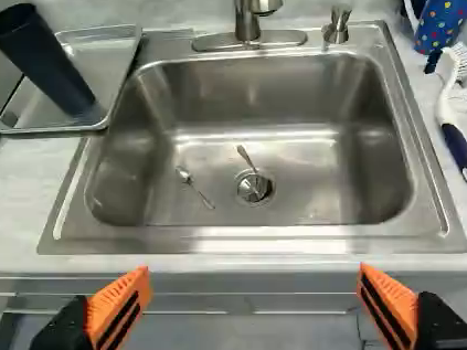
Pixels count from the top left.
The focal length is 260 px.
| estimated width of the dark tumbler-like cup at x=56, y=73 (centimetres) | 7.6 |
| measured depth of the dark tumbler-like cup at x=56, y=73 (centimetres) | 45.4 |
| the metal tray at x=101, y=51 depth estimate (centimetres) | 62.1 |
